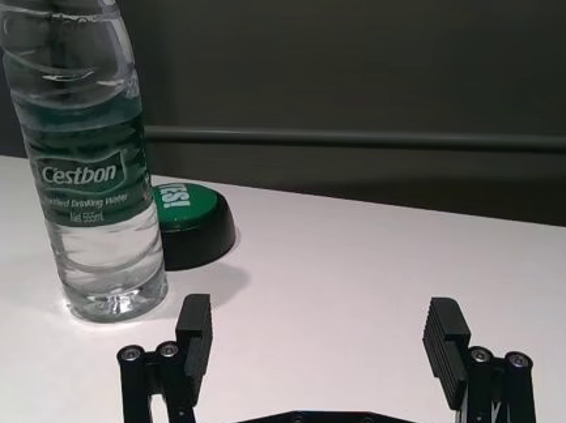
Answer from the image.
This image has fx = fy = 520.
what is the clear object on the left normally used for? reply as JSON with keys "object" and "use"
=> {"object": "water bottle", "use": "holding drinking water"}
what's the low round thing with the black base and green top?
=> a push button
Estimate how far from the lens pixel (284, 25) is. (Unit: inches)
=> It's about 33.4 inches away.
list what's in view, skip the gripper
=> water bottle, green and black button, white table
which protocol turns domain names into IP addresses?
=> DNS
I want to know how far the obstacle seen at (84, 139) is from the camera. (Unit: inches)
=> About 10.0 inches.
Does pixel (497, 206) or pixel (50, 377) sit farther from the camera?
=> Pixel (497, 206) is more distant.
